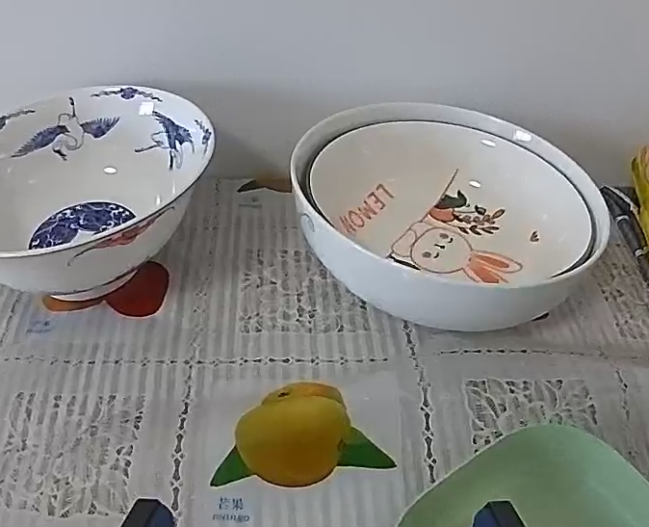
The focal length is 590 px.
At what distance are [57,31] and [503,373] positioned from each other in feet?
1.217

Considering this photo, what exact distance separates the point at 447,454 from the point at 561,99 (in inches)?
12.22

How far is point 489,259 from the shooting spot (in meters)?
0.374

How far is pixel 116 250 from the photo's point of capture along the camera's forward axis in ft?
0.953

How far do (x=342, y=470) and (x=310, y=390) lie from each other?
4.8cm

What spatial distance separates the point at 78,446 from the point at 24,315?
10.9 centimetres

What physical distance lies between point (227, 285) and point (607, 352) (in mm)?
242

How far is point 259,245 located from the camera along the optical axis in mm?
395

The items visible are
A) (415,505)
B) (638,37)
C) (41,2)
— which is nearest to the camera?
(415,505)

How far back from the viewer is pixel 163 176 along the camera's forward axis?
388 millimetres

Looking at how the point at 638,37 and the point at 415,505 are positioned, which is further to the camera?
the point at 638,37

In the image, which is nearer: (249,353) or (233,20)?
(249,353)

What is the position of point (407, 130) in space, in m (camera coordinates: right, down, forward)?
(0.059, -0.097, 0.418)

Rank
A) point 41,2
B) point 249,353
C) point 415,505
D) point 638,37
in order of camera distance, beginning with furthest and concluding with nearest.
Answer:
point 638,37 → point 41,2 → point 249,353 → point 415,505

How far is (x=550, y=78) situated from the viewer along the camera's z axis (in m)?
0.430

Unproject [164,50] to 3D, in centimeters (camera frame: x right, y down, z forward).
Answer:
(-11.1, -15.4, 39.2)

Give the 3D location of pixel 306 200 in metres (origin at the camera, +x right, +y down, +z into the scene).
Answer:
(-0.010, -0.037, 0.345)

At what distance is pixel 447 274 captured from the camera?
1.180ft

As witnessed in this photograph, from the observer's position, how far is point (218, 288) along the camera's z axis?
0.360 m

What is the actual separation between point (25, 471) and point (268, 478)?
0.124 metres

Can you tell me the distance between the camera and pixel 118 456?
268 millimetres

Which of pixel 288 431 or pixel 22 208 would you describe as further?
pixel 22 208

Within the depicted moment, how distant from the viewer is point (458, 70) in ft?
1.389
